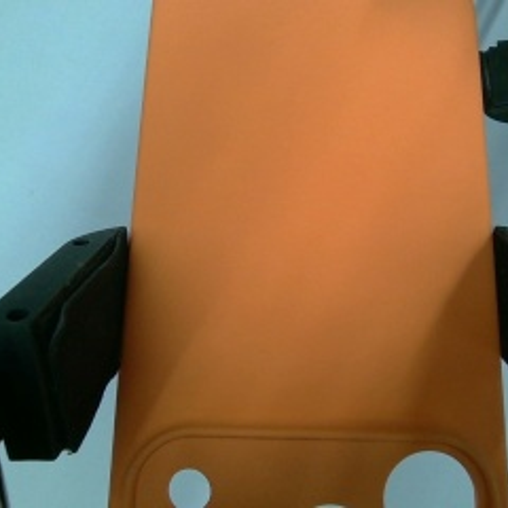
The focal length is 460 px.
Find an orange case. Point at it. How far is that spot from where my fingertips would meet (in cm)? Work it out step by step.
Where the fingertips would meet: at (320, 262), depth ≈ 11.2 cm
Orange case: at (312, 365), depth ≈ 8.2 cm
Ahead = object depth - fingertip depth = 8.2 - 11.2 = -3.0 cm
Right of the fingertips ≈ -0.4 cm
Down from the fingertips ≈ 1.8 cm
Distance = √(ahead² + right² + down²) = √((-3.0)² + (-0.4)² + 1.8²) = 3.5 cm
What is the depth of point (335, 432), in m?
0.080
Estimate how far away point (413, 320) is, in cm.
8.4
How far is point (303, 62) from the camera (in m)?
0.094
